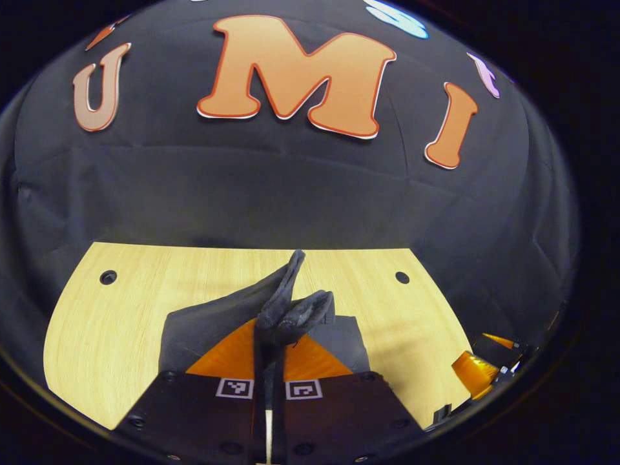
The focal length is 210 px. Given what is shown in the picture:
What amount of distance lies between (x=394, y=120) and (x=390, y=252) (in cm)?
50.5

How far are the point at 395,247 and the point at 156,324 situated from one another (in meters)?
0.780

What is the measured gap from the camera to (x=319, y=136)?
0.402 metres

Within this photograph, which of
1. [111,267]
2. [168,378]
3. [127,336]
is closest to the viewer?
[168,378]

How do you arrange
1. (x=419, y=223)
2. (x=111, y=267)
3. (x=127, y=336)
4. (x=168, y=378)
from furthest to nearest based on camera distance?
(x=419, y=223) → (x=111, y=267) → (x=127, y=336) → (x=168, y=378)

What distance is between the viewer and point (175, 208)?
44.1 centimetres

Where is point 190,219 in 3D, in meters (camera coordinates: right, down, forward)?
(-0.312, -0.040, 0.476)

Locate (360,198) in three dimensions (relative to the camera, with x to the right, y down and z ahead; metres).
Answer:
(0.139, -0.102, 0.539)

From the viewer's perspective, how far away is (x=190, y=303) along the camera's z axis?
385 mm

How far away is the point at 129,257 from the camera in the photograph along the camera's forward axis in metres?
0.428

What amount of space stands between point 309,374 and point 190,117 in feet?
1.571

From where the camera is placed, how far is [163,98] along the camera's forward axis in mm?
255

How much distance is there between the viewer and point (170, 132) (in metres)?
0.313

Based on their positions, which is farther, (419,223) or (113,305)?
(419,223)

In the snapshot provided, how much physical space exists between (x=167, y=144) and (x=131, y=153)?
0.101m

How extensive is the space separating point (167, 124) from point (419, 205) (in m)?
0.722

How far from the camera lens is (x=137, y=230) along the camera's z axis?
44.8 centimetres

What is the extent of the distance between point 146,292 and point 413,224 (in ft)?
2.701

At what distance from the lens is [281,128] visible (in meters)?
0.375

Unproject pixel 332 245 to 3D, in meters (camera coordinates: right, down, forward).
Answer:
(0.073, 0.044, 0.649)

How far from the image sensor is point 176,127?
0.312 metres

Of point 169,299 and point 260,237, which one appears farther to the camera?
point 260,237

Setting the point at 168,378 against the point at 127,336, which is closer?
the point at 168,378
